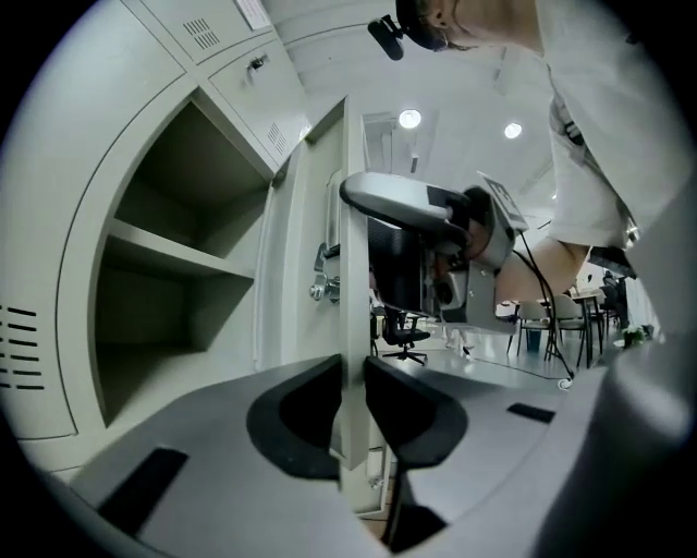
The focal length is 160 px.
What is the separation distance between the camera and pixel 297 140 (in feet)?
1.307

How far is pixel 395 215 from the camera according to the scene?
0.115 meters

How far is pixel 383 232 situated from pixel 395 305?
0.075 meters

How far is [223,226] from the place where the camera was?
0.386 m

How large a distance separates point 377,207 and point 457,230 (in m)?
0.066

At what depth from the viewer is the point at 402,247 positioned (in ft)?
0.520

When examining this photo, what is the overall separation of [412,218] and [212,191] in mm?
517

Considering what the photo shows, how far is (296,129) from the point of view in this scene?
38.6cm

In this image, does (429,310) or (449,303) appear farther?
(429,310)

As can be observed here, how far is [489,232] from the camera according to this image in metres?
0.105

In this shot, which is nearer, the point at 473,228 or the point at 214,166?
the point at 473,228

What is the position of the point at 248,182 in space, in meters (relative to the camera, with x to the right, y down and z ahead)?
(-0.249, -0.232, 0.328)

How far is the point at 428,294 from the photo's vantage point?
158mm

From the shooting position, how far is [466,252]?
0.402ft

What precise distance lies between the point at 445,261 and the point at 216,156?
1.470 feet

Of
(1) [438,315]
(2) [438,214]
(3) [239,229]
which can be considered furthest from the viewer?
(3) [239,229]

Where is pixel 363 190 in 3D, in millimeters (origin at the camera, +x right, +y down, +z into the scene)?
(8, -62, 108)
